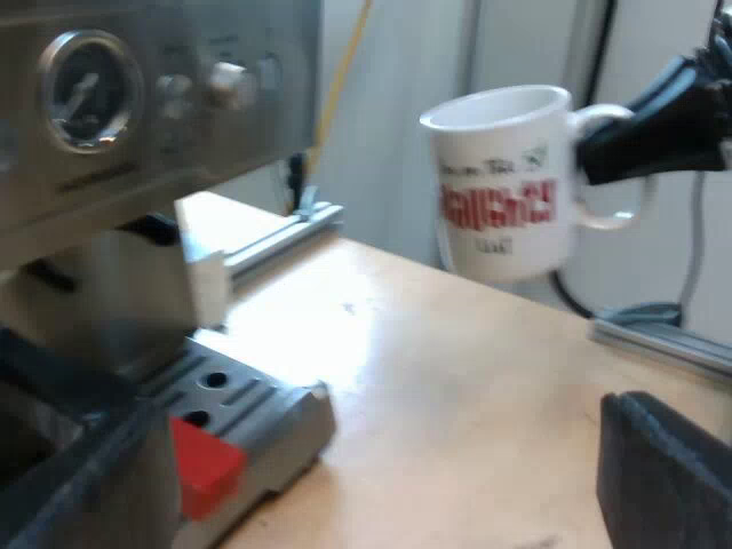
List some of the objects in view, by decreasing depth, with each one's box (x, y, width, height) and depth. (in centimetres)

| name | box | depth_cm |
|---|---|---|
| red block | [172, 419, 75, 101] | 21.9 |
| silver espresso machine | [0, 0, 335, 549] | 10.2 |

